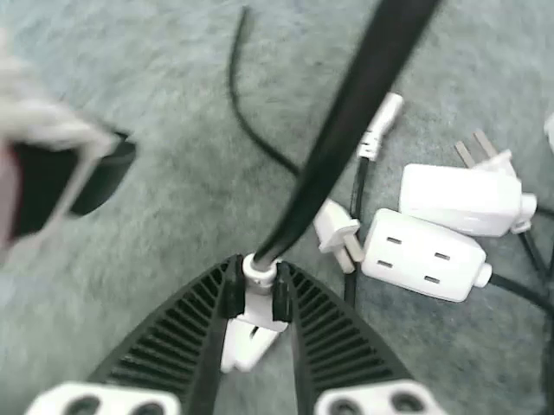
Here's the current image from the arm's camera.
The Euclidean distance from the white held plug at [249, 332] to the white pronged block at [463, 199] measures 4.6 in.
